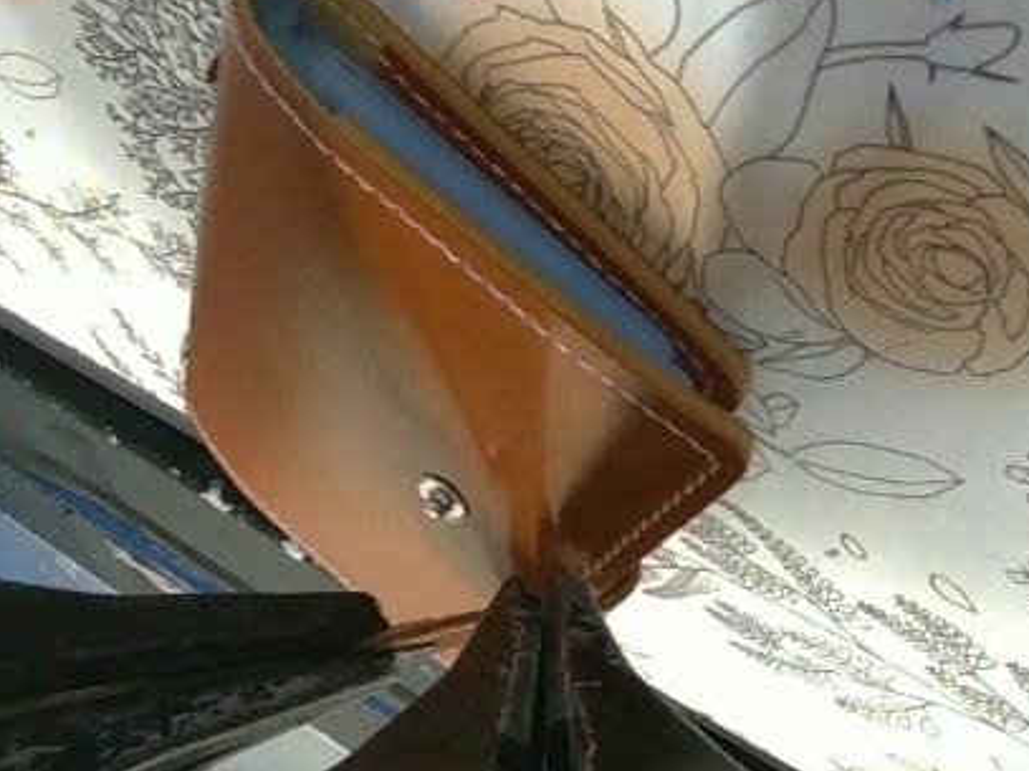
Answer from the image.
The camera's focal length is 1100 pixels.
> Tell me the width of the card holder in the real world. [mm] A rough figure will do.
~71 millimeters.
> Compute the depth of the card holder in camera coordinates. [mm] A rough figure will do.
~130 millimeters.
